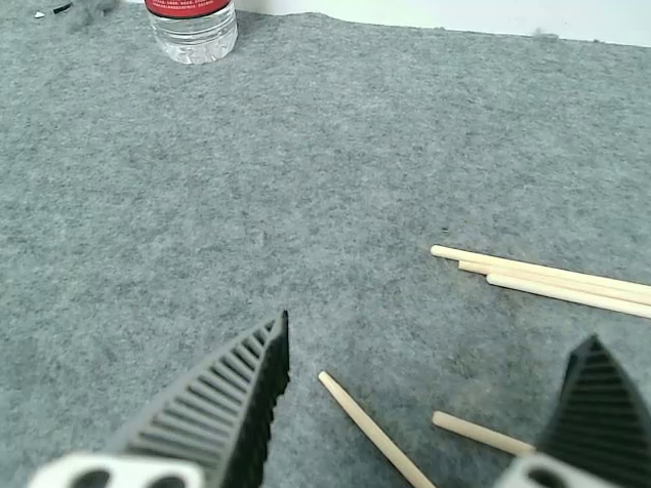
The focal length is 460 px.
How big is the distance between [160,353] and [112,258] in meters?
0.055

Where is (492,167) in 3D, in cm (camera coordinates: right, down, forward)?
(8.8, -4.0, 24.5)

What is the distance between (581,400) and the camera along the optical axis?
0.089 m

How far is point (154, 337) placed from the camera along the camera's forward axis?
19.1 cm

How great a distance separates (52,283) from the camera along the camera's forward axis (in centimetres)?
20.6

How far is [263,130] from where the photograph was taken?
264 mm

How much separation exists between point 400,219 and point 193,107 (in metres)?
0.145

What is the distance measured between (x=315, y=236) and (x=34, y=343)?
0.414ft

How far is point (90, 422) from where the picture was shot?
17.3 centimetres

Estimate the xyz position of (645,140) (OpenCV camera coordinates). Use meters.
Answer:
(0.177, -0.057, 0.258)

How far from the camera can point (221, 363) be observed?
10.1 cm

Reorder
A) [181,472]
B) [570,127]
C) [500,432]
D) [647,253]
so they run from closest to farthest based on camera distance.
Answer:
[181,472], [500,432], [647,253], [570,127]

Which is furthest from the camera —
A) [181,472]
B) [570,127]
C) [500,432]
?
[570,127]

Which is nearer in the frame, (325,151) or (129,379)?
(129,379)

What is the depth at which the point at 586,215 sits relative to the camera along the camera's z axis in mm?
229

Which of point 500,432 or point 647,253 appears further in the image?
point 647,253

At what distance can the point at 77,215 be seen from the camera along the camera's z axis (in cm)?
22.8

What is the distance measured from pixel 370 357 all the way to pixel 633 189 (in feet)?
0.546

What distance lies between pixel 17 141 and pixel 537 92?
0.997ft

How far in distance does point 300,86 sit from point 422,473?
224 millimetres

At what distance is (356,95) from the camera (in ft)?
0.930

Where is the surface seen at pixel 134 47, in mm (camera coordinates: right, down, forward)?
(-129, -133, 314)

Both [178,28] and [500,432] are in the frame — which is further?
[178,28]
